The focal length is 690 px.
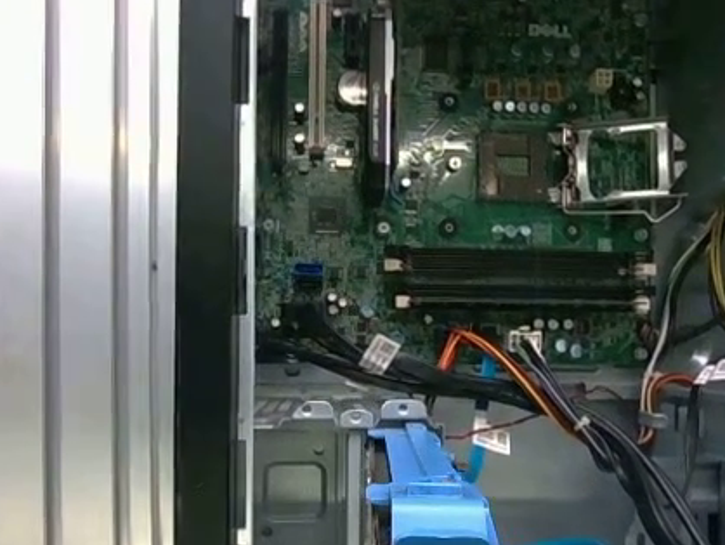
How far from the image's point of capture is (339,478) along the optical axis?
0.40 metres

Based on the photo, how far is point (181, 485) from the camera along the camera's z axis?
9.18 inches

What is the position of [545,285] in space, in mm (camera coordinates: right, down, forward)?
(106, 8, 397)

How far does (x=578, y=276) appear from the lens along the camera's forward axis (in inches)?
15.78

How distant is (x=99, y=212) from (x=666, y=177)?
333mm

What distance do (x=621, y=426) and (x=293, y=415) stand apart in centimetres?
24.2

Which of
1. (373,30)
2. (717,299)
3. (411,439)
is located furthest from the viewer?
(717,299)

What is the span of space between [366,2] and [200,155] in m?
0.22

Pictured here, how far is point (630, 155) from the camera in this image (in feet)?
1.37

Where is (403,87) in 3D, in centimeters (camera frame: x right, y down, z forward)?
(2.4, -10.8, 41.8)

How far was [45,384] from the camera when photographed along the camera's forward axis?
0.41 metres

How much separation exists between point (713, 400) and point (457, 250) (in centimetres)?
15.8

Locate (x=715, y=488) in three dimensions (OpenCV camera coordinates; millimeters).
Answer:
(216, 131, 402)

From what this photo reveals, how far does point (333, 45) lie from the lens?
41.3cm

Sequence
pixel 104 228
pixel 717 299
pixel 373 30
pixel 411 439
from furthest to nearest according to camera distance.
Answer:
pixel 104 228 > pixel 717 299 > pixel 373 30 > pixel 411 439

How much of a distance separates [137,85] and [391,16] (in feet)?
0.56

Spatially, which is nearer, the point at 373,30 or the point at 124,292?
the point at 373,30

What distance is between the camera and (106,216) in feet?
1.38

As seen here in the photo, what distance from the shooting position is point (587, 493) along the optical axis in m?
0.41

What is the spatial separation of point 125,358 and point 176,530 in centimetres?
19.8

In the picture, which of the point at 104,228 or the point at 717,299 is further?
the point at 104,228

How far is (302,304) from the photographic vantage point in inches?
14.33
